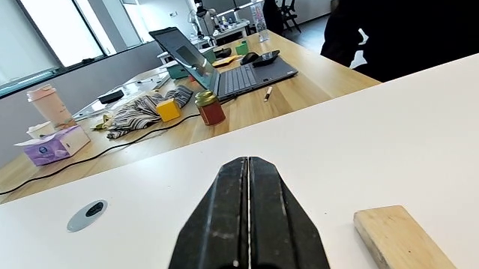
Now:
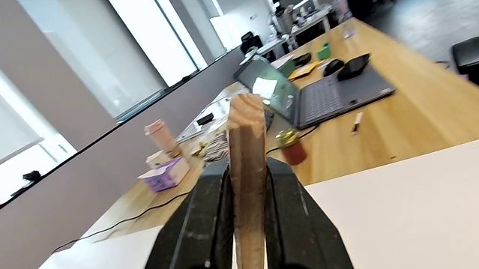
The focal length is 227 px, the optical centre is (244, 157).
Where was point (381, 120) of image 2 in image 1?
[287, 91]
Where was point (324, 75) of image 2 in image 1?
[242, 64]
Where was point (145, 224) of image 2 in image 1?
[21, 197]
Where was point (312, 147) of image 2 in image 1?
[230, 112]
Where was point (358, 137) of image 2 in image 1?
[269, 103]
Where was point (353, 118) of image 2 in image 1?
[265, 90]
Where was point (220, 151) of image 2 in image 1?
[129, 119]
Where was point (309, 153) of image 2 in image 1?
[227, 116]
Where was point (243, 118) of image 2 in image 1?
moved
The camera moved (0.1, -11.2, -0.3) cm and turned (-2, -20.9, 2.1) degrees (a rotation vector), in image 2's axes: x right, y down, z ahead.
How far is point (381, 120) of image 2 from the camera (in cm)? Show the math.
Match in image 1: (287, 91)
Lens distortion: small
Corrected for the turn = (287, 91) rotated by (2, 20.9, -2.1) degrees = (382, 68)
Disparity in y = 68 - 120 = -52 px
Pixels from centre = 68 - 157 = -89 px
Depth = (focal length * move down - pixels from centre * move ahead) / disparity = (227 * (-11.2) - (-89) * (-0.3)) / (-52) = (-2542.4 - 26.7) / (-52) = -2569.1 / (-52) = 49.4 cm
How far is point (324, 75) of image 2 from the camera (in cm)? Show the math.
Match in image 1: (242, 64)
Lens distortion: small
Corrected for the turn = (242, 64) rotated by (2, 20.9, -2.1) degrees = (325, 47)
Disparity in y = 47 - 75 = -28 px
Pixels from centre = 47 - 157 = -110 px
Depth = (focal length * move down - pixels from centre * move ahead) / disparity = (227 * (-11.2) - (-110) * (-0.3)) / (-28) = (-2542.4 - 33) / (-28) = -2575.4 / (-28) = 92.0 cm
